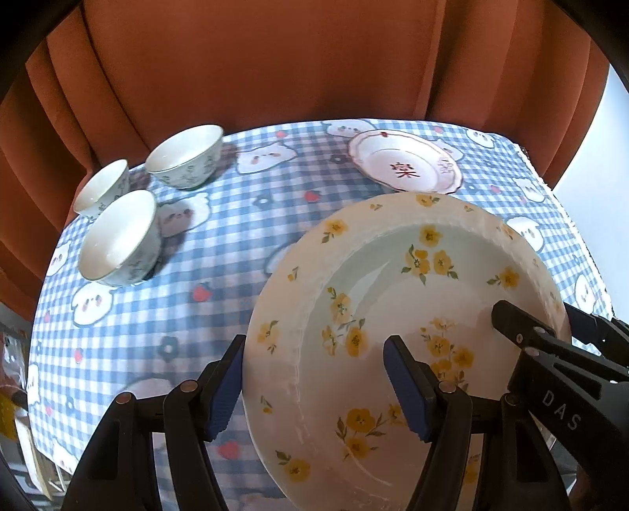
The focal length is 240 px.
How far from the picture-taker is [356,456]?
9.2 cm

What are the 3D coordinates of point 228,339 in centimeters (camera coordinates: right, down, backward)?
(-8.4, 6.2, -21.4)

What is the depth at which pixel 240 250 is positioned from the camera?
265mm

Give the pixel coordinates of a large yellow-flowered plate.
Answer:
(397,315)

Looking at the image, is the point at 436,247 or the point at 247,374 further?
the point at 436,247

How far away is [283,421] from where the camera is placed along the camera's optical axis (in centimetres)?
8.7

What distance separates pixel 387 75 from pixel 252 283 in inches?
17.56

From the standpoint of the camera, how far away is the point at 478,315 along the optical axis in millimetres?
128

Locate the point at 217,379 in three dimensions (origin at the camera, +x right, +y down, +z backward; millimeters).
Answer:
(-37, 39, -79)

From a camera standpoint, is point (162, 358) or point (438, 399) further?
point (162, 358)

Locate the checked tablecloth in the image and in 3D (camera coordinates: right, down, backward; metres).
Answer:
(236, 220), at (-0.101, -0.068, -0.288)

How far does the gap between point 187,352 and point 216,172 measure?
0.281m

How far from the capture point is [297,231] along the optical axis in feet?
0.911

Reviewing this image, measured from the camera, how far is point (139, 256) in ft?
0.625

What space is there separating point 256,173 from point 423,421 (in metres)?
0.361

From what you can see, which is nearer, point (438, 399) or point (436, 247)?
point (438, 399)

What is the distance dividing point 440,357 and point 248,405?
10.9 cm

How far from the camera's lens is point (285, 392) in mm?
93

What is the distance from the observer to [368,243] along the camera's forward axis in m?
0.124
